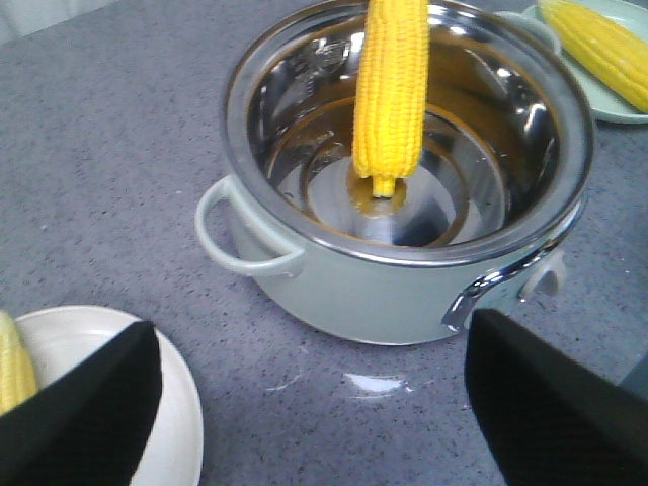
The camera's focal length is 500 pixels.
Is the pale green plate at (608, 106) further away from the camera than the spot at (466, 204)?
yes
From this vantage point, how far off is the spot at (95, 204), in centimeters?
Estimated at 44.3 centimeters.
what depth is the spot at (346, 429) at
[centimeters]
Its depth is about 34.5 centimeters.
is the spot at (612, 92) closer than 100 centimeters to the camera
yes
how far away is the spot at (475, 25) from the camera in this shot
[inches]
Depth: 15.0 inches.
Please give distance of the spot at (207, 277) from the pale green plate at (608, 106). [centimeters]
Roughly 43.4 centimeters in a straight line.
